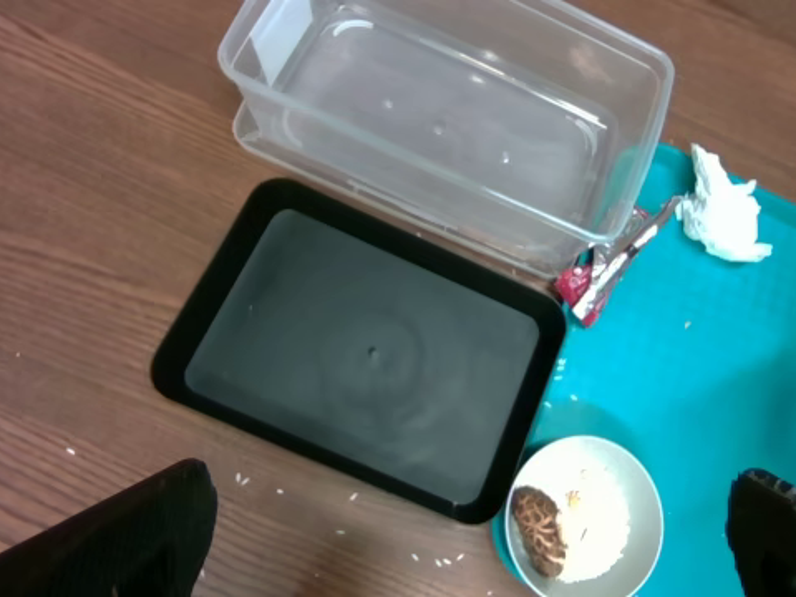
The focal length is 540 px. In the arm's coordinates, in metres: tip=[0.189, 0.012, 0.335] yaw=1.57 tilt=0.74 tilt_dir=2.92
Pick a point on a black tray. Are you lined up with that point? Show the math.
Black tray: pixel (373, 357)
Spot straight below the gripper: (384, 454)
Error right in the image ~ -0.012 m
Error up in the image ~ 0.075 m
Image right, in the arm's axes = (cos(yaw), sin(yaw)) = (cos(1.57), sin(1.57)) = (0.001, 1.000)
Image up, in the arm's axes = (-sin(yaw), cos(yaw)) = (-1.000, 0.001)
Move = error right * image right + error up * image up = -0.012 * (0.001, 1.000) + 0.075 * (-1.000, 0.001) = (-0.075, -0.012) m
Target = tip + move = (0.189, 0.012) + (-0.075, -0.012) = (0.114, 0.000) m
Distance to move = sqrt((-0.075)**2 + (-0.012)**2) = 0.076 m
Lined up (within 0.02 m)? 0.076 >= 0.02, so no
